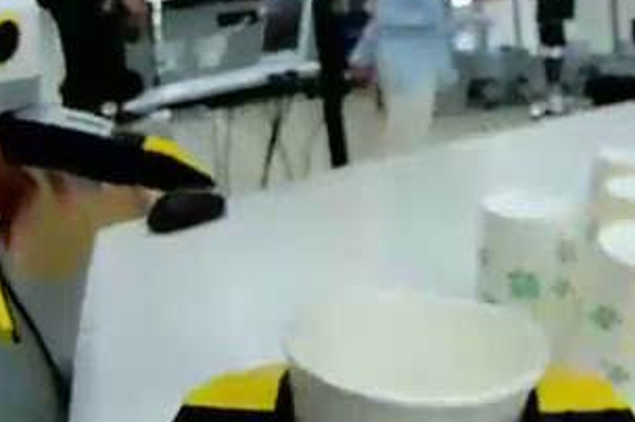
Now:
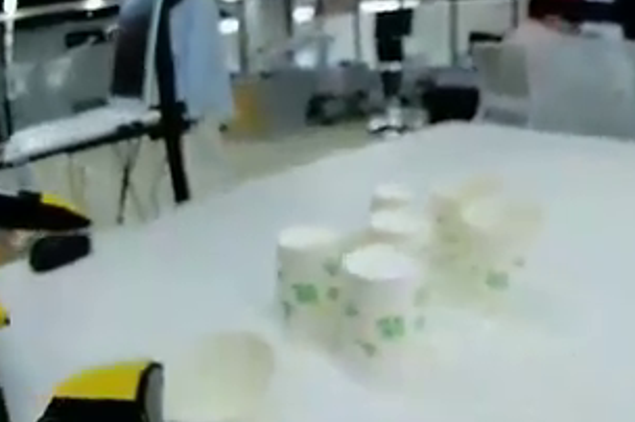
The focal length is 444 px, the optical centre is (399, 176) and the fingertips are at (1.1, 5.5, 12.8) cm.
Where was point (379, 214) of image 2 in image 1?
[614, 181]
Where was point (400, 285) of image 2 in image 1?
out of view
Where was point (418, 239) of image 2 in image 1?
out of view
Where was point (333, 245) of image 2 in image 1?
[565, 217]
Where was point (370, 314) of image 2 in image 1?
out of view
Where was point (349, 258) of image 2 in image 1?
[604, 233]
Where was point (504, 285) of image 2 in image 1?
out of view
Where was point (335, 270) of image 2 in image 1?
[570, 254]
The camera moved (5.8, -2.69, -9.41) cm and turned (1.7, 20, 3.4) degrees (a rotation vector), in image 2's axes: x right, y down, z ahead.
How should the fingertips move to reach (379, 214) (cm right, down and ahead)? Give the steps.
In image 1: (614, 181)
Lens distortion: too large to triangulate
Estimated depth: about 36.6 cm
Right of the camera = (x - centre x) * depth / focal length = (379 - 399) * 36.6 / 444 = -1.6 cm
Down from the camera = (y - centre y) * depth / focal length = (214 - 176) * 36.6 / 444 = 3.1 cm
From the fingertips = (right, down, depth) - fingertips = (-1.6, 3.1, 36.6) - (1.1, 5.5, 12.8) = (-2.7, -2.4, 23.8) cm
Between the fingers? no
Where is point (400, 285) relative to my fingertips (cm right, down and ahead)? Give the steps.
In image 1: out of view, so can't triangulate
Estimated depth: about 26.9 cm
Right of the camera: about 0.1 cm
Down from the camera: about 6.8 cm
From the fingertips = (right, down, depth) - fingertips = (0.1, 6.8, 26.9) - (1.1, 5.5, 12.8) = (-1.0, 1.3, 14.1) cm
Between the fingers? no
